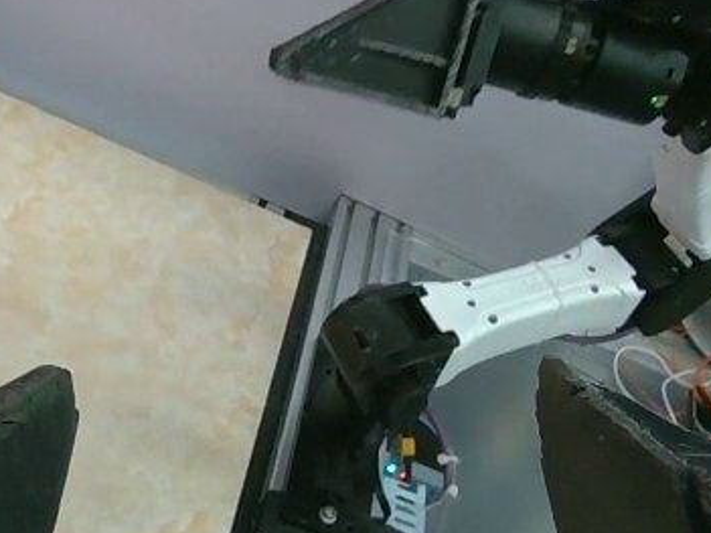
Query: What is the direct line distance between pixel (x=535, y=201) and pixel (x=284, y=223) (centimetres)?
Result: 27.0 cm
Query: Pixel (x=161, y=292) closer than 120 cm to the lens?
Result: Yes
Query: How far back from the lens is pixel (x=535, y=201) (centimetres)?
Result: 86.3 cm
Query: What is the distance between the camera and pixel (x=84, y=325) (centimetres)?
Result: 61.5 cm
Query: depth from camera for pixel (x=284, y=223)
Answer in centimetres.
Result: 81.8 cm
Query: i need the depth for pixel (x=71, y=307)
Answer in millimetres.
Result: 623 mm
